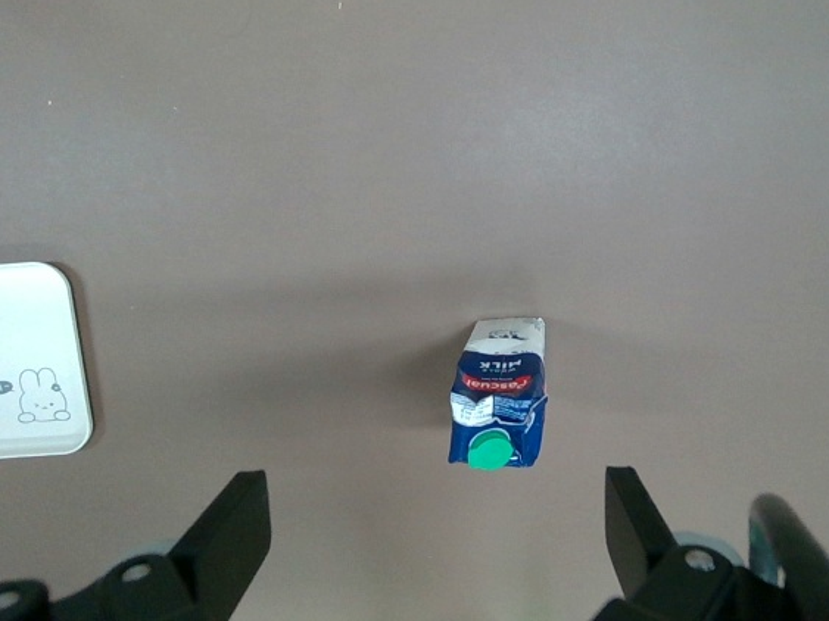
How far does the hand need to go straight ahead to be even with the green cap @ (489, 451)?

about 244 millimeters

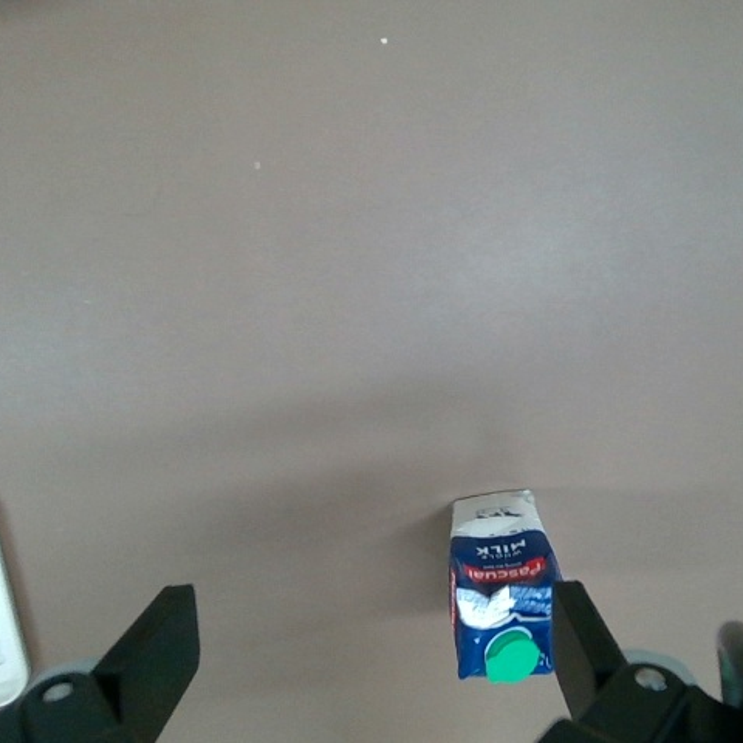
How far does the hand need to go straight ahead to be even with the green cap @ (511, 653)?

about 200 millimeters

